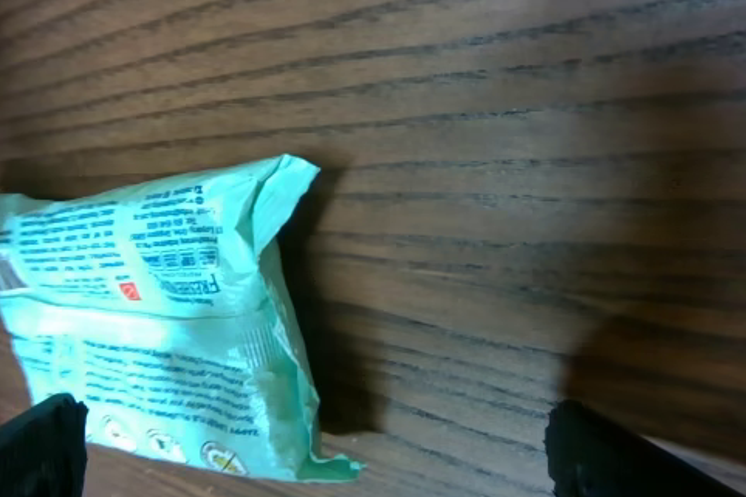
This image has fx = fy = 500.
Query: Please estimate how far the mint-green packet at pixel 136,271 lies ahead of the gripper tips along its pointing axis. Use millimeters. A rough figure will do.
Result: I'd say 27 mm.
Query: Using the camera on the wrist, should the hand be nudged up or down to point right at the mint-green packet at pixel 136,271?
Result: Looks like up.
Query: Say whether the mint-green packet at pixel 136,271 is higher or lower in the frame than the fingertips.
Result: In the frame, the mint-green packet at pixel 136,271 appears higher than the fingertips.
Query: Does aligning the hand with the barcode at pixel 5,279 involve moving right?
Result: no
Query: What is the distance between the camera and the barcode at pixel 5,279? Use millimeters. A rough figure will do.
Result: The camera is 144 mm from the barcode at pixel 5,279.
